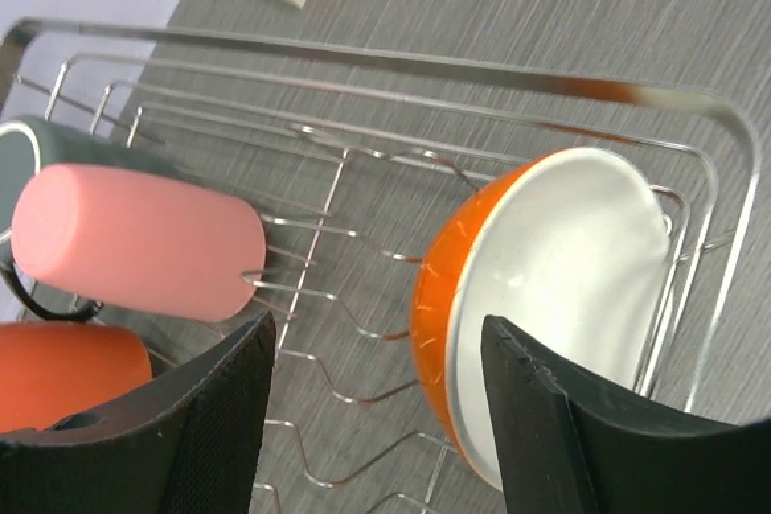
Q: Determine the left-right offset of the pink cup from the fingertips. I need it in centimetres.
A: Close to 10.0 cm to the left.
Q: how much further forward from the gripper tips to the orange mug seen at x=37, y=371
I need it in centimetres.
A: 4.1 cm in the pointing direction.
Q: Depth reading at the pink cup, in centimetres?
A: It's about 22.6 cm away.
Q: How far does the hand have to reach forward to get level with the dish rack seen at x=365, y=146, in centimetres?
A: 18.1 cm in the pointing direction.
Q: How much do the fingers need to go left or right to get in line with the orange mug seen at x=37, y=371, in centimetres?
A: 17.4 cm to the left, more or less.
Q: Is the dish rack left or right of the gripper, and by how much, in centimetres?
A: Close to 1.4 cm to the left.
